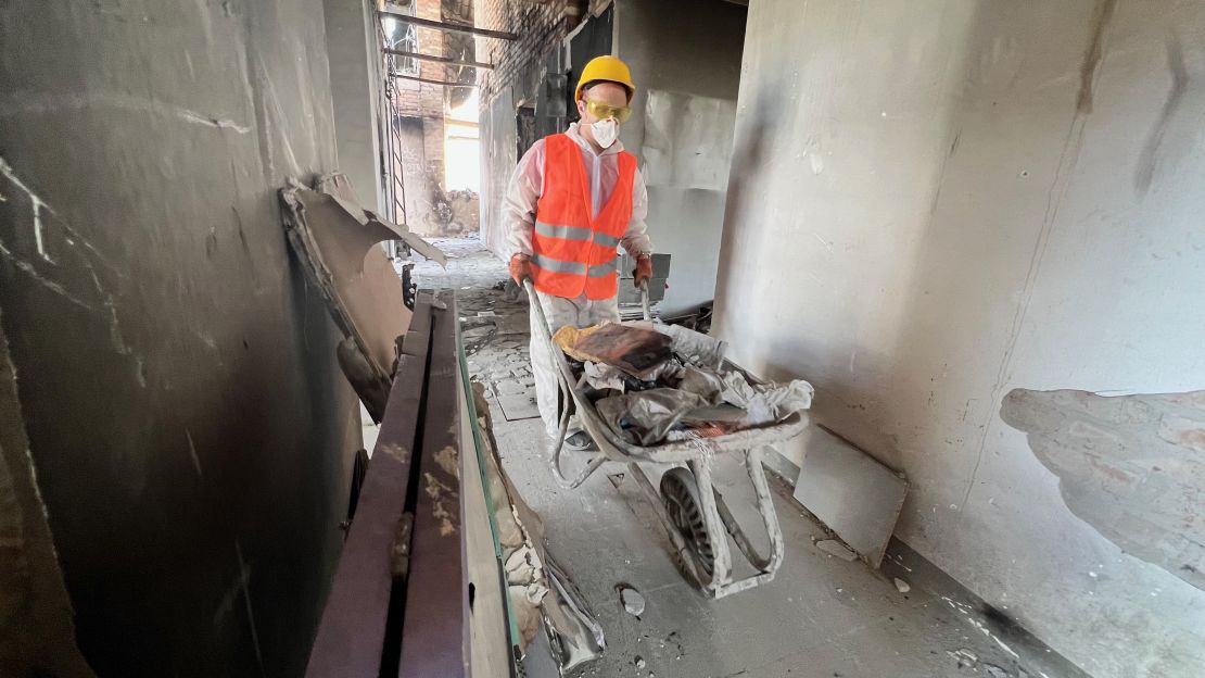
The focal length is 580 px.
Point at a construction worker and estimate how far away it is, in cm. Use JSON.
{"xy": [579, 223], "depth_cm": 253.1}
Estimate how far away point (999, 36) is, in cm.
182.9
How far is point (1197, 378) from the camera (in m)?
1.520
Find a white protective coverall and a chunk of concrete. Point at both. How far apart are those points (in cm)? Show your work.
White protective coverall: at (522, 243), depth: about 255.6 cm
Chunk of concrete: at (850, 492), depth: about 230.5 cm
Difference across the image: about 168.3 cm
Depth difference = 255.6 - 230.5 = 25.1 cm
Distance = sqrt(difference across the image^2 + depth difference^2) = sqrt(168.3^2 + 25.1^2) = 170.2 cm
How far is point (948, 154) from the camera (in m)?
1.973
